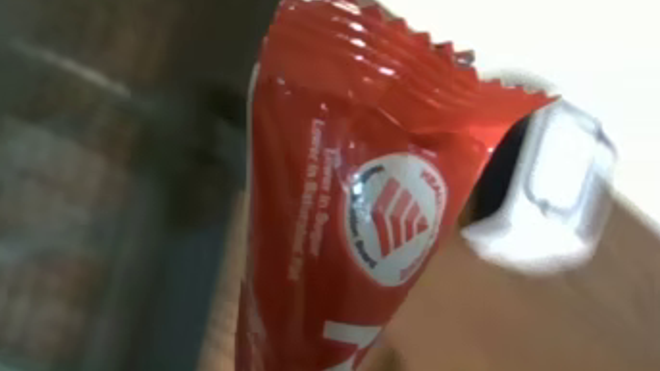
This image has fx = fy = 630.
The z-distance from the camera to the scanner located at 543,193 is 50.8 centimetres.
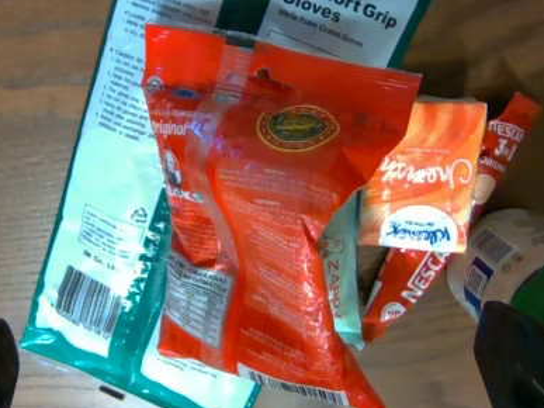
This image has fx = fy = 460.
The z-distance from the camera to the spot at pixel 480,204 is 24.9 centimetres.
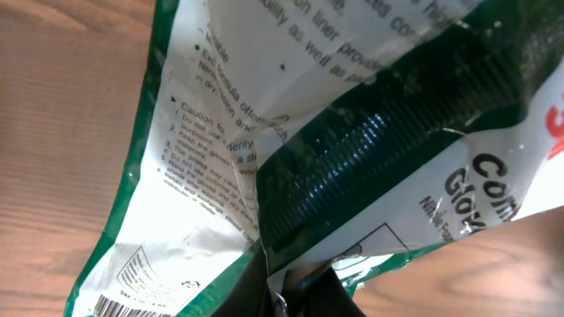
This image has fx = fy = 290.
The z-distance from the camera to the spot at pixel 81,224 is 26.4 centimetres.
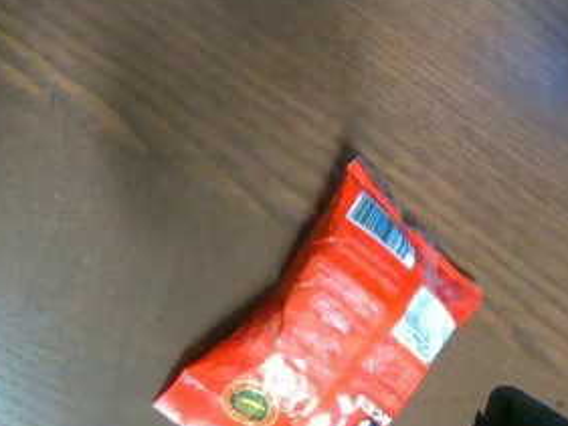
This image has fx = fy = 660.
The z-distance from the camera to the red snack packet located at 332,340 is 33.4 centimetres.
